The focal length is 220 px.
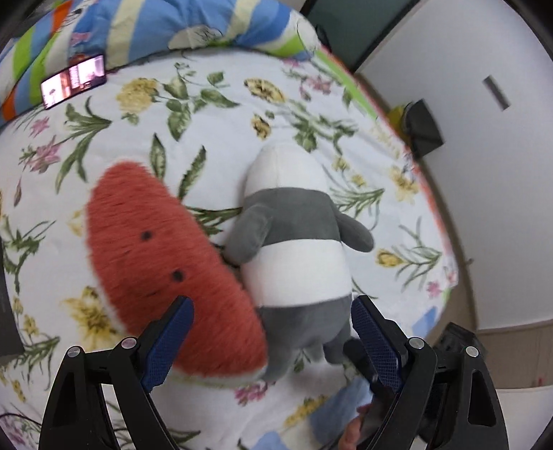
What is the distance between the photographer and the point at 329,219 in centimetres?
22.3

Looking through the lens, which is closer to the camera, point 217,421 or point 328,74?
point 217,421

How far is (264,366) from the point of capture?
0.548ft

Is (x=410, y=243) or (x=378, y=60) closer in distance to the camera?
(x=410, y=243)

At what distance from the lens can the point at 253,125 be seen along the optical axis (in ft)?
1.118

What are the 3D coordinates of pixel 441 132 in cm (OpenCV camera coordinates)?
(126.4, -72.8, 123.1)

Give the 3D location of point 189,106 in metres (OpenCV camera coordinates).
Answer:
(-0.144, -0.201, 0.312)

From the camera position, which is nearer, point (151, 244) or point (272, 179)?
point (151, 244)

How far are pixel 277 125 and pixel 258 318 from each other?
31.2cm

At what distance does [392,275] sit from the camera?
35.1 centimetres

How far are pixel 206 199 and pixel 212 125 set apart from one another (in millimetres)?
131

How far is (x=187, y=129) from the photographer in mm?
299

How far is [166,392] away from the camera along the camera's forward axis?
185 millimetres

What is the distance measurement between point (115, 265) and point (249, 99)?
353 mm

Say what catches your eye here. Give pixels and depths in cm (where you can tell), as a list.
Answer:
- phone [73, 82]
- striped quilt [161, 24]
- flowered bedspread [222, 110]: 33.0 cm
- grey-and-white stuffed animal [296, 242]: 19.8 cm
- plush watermelon slice [161, 267]: 14.0 cm

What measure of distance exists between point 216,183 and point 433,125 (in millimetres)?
1686

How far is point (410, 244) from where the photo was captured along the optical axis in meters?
0.389

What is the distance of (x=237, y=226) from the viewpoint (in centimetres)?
20.5
